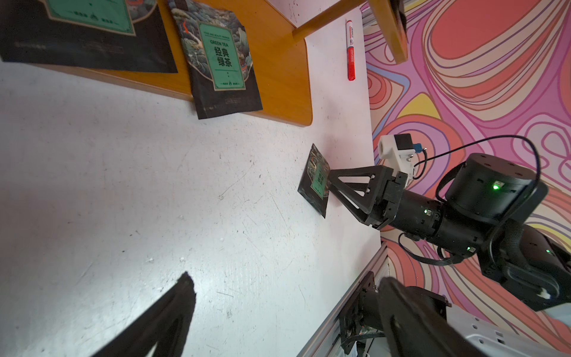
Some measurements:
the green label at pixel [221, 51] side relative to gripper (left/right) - left
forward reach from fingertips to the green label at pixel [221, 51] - 142 mm
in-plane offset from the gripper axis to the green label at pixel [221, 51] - left: 58 mm, then up: 100 mm
